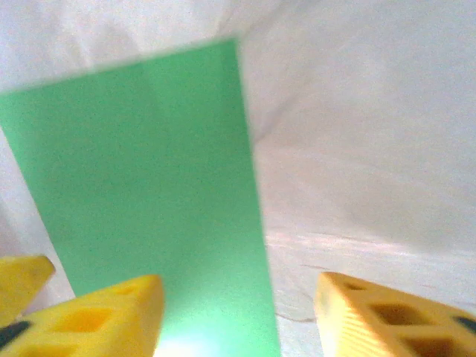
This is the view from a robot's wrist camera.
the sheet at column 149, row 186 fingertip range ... 82 millimeters
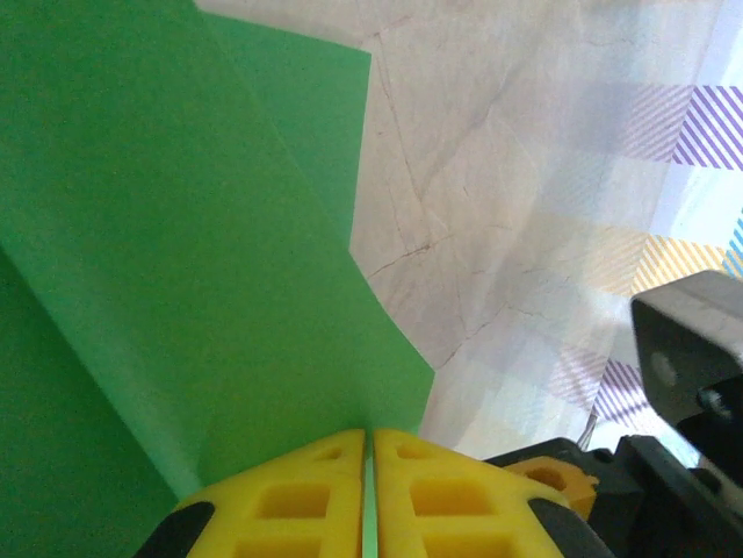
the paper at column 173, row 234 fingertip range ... 60 millimeters
